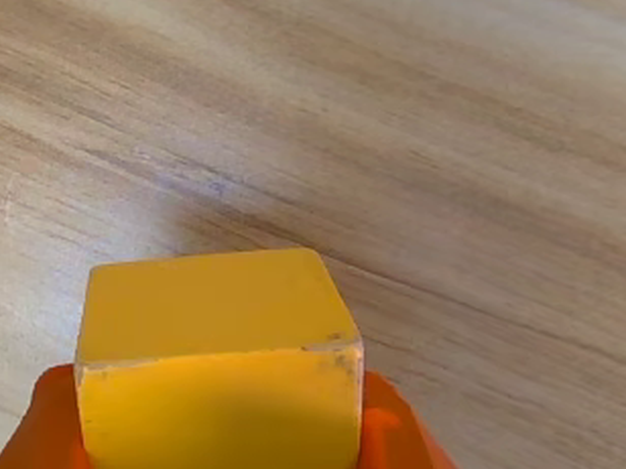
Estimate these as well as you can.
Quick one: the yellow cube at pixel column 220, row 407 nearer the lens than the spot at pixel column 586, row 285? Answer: Yes
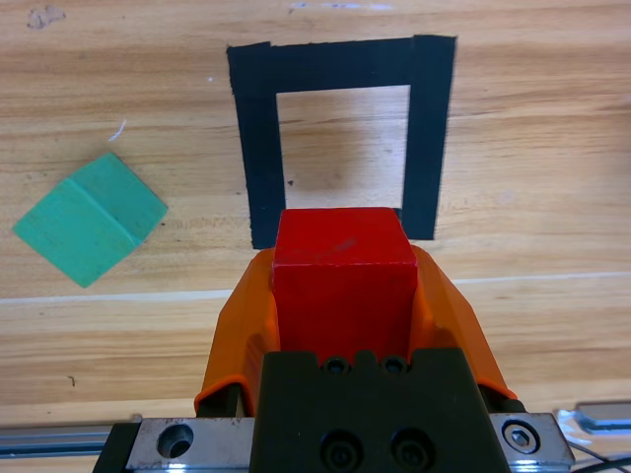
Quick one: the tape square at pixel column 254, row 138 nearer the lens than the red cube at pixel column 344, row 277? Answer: No
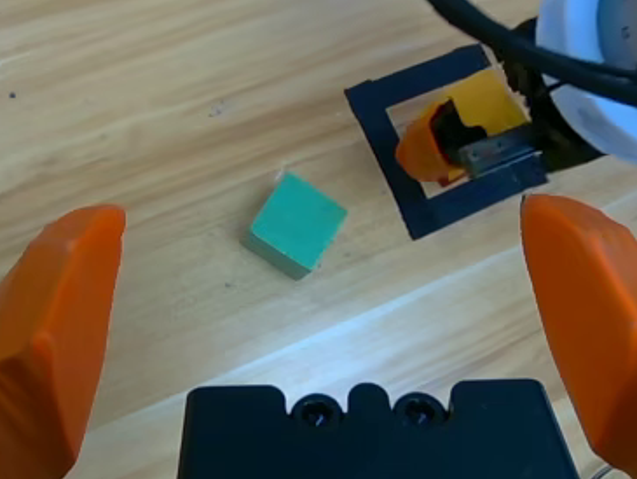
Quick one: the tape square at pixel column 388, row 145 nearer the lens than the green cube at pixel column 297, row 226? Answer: No
